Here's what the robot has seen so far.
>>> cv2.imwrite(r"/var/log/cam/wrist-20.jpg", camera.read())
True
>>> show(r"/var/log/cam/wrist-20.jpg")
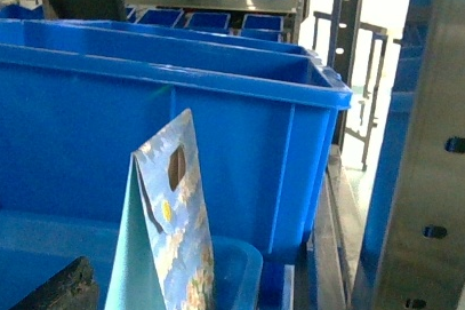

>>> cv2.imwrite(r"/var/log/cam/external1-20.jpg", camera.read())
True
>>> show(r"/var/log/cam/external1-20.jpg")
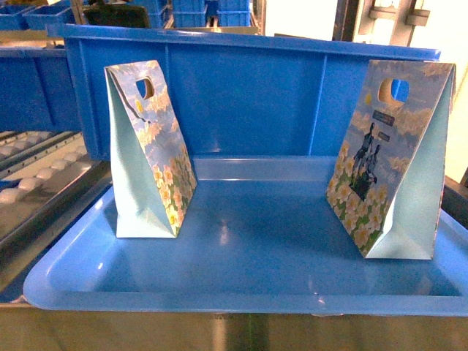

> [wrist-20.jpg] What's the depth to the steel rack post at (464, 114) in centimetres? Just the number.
21.0
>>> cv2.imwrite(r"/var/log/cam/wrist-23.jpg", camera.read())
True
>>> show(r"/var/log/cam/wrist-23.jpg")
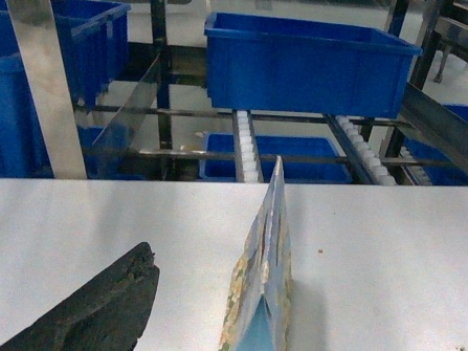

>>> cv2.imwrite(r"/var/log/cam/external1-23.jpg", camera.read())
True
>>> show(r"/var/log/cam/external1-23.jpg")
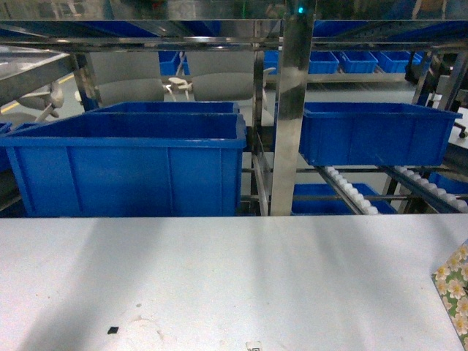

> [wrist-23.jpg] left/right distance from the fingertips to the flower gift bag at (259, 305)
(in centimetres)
left: 2.9
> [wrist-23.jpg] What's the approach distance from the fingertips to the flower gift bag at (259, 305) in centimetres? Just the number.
8.8
